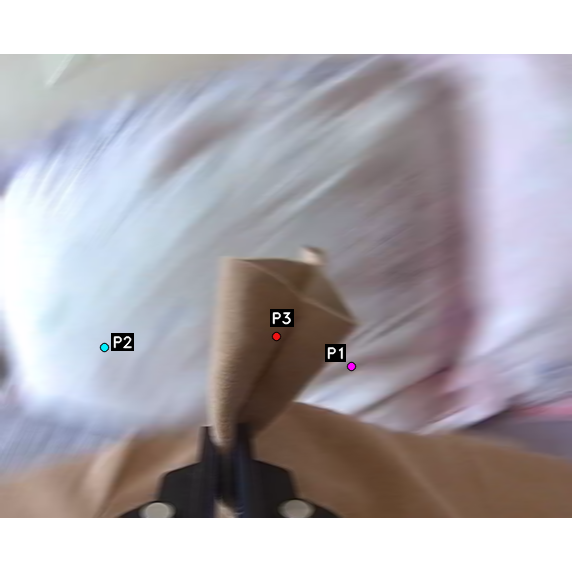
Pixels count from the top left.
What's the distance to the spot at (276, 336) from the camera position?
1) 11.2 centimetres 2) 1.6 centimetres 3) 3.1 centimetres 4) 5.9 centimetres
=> 1
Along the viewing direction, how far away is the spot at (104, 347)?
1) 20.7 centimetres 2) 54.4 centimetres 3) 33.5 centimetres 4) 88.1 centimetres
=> 3
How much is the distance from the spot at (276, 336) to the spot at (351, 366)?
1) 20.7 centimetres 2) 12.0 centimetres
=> 1
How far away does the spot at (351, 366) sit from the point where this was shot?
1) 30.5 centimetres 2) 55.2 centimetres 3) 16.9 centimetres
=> 1
